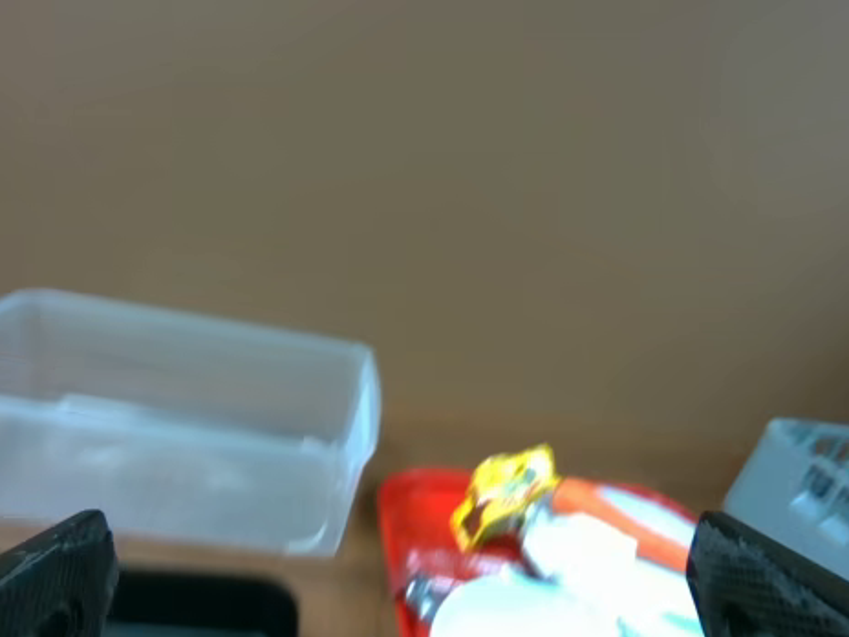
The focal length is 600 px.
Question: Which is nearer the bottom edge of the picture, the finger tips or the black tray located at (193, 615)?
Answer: the black tray located at (193, 615)

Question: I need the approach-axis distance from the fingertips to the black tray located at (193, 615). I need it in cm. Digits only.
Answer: 16.7

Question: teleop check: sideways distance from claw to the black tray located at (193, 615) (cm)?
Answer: left by 12.6

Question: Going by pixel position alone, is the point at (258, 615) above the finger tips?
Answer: no

